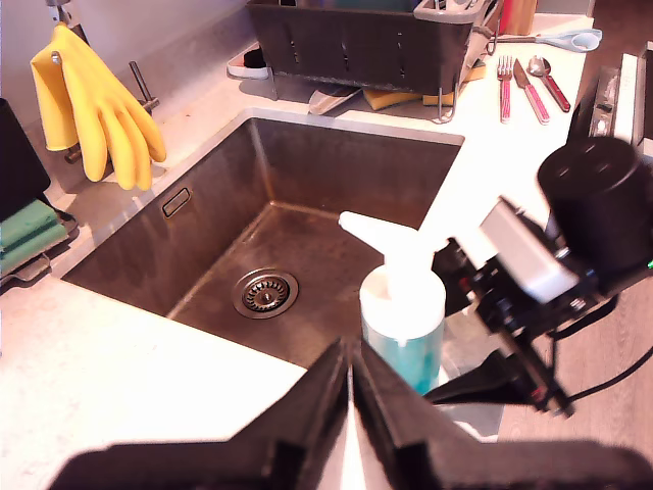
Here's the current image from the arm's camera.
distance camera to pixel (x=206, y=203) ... 79 centimeters
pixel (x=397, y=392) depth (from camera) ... 10 centimeters
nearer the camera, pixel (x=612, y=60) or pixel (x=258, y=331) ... pixel (x=258, y=331)
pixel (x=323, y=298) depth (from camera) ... 77 centimeters
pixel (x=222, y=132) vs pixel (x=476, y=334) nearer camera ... pixel (x=476, y=334)
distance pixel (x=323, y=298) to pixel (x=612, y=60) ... 80 centimeters
